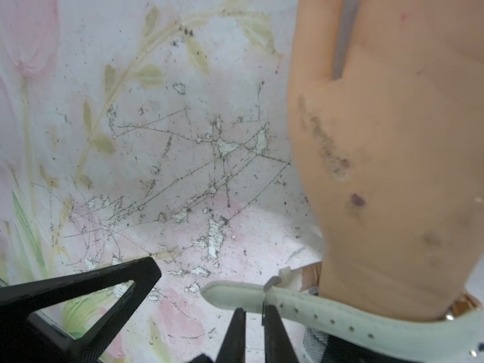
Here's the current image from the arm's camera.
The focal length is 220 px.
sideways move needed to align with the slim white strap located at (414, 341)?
I'd say 5.7cm right.
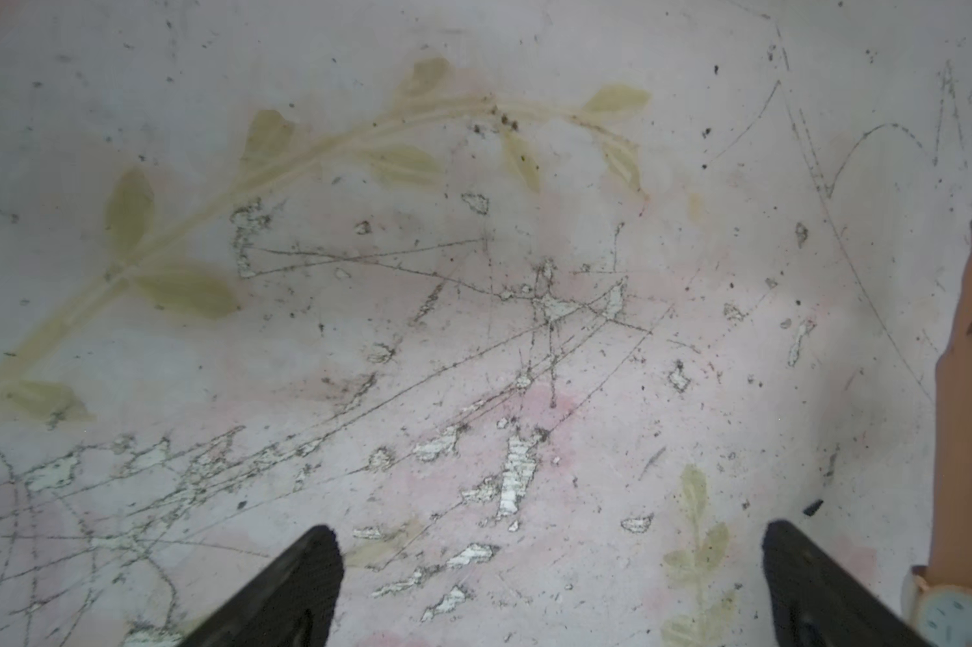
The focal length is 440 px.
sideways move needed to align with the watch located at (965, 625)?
I'd say 14.2cm right.
